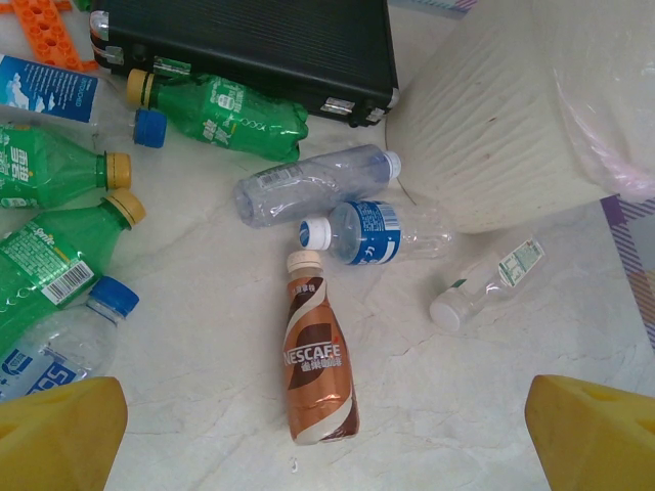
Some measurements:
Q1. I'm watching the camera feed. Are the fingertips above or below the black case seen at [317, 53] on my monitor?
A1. below

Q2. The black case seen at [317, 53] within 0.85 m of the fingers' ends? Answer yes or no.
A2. yes

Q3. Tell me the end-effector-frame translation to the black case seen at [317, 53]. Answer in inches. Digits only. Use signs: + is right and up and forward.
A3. (-0.1, +2.8, +14.9)

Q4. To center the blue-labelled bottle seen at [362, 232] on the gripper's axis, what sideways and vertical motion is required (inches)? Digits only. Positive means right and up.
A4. (+1.5, -3.1)

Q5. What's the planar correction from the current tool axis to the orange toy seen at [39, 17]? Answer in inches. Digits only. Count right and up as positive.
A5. (-9.6, +3.9)

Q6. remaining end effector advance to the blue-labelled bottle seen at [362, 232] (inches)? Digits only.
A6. 10.6

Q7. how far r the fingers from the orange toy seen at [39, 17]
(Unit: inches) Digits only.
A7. 16.5

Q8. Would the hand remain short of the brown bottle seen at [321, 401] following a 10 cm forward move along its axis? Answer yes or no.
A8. yes

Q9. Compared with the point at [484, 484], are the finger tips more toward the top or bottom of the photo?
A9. top

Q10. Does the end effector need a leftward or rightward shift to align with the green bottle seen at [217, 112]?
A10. left

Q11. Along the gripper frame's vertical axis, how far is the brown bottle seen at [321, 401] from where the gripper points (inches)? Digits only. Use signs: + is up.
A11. -6.9

